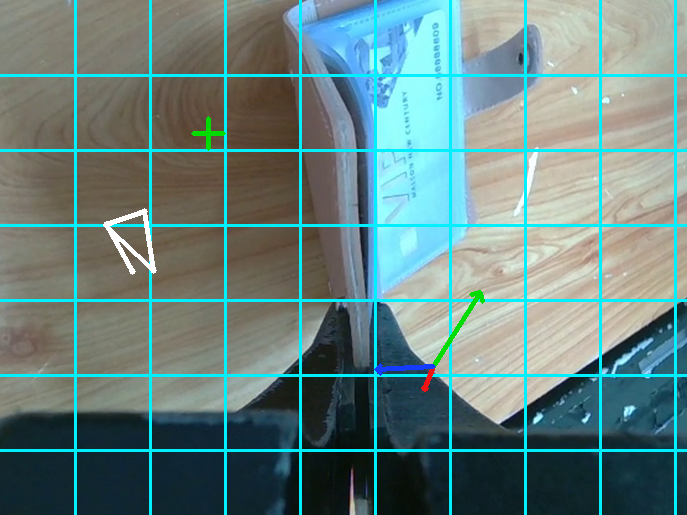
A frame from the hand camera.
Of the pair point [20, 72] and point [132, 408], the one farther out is point [132, 408].
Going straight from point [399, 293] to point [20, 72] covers 14.5 cm.
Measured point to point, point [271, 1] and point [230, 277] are 9.1 cm apart.
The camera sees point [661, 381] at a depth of 33.3 cm.
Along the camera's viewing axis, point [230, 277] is 17.8 cm out.
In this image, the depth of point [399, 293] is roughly 21.5 cm.
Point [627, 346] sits 31.0 cm from the camera.
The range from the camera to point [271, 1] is 17.4 cm.
